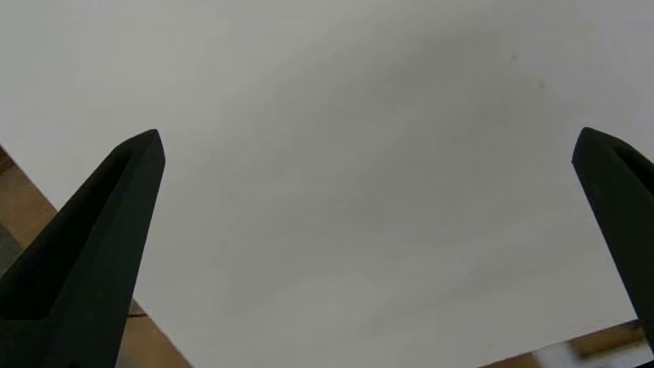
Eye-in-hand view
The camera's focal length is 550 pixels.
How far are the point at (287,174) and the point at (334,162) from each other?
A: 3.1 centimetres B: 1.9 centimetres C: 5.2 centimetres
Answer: A: 3.1 centimetres
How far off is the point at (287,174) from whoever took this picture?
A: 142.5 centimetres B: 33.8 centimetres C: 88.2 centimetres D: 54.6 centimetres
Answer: B: 33.8 centimetres
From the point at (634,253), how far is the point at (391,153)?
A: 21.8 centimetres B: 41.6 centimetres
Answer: A: 21.8 centimetres
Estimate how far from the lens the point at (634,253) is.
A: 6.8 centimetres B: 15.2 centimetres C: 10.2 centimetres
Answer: C: 10.2 centimetres
